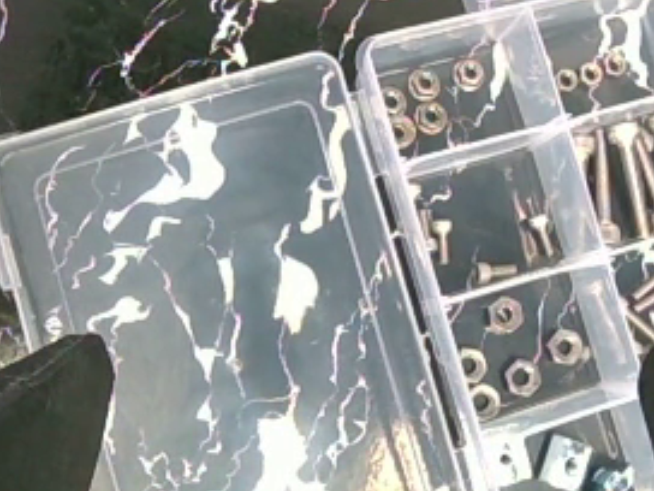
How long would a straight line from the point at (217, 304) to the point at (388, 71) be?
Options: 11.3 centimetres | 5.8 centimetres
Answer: 11.3 centimetres
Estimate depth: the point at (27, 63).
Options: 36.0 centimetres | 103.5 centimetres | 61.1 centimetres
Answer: 36.0 centimetres
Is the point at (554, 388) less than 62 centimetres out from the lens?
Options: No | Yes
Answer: Yes
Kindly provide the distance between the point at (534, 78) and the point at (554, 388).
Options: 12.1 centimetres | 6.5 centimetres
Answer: 12.1 centimetres
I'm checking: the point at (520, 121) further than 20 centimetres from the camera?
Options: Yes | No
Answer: Yes
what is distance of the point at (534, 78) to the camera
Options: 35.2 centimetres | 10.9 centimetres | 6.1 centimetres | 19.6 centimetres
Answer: 35.2 centimetres
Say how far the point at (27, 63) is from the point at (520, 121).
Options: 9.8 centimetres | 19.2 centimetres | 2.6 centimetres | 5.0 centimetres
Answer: 19.2 centimetres
